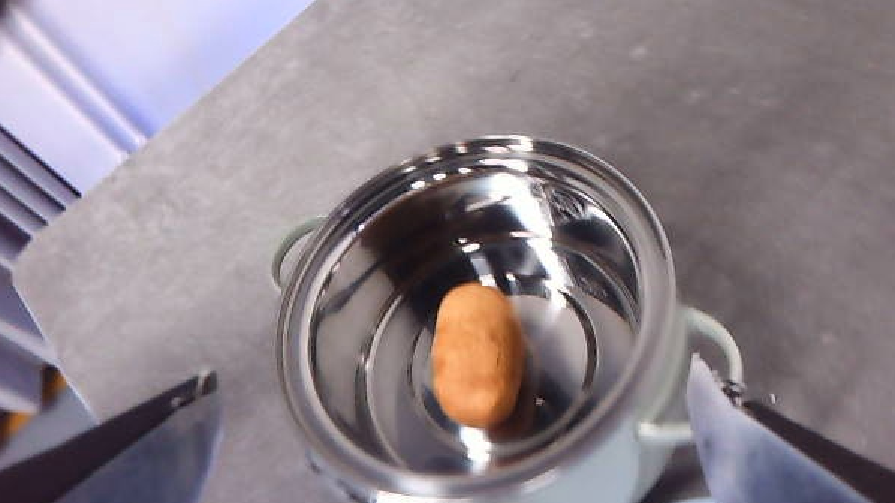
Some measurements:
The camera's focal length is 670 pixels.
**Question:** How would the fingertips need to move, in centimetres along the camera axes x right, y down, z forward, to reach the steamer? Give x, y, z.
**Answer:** (-10.2, 2.2, 27.7)

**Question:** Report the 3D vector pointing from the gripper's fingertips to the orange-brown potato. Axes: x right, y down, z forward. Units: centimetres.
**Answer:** (1.0, 3.0, 26.5)

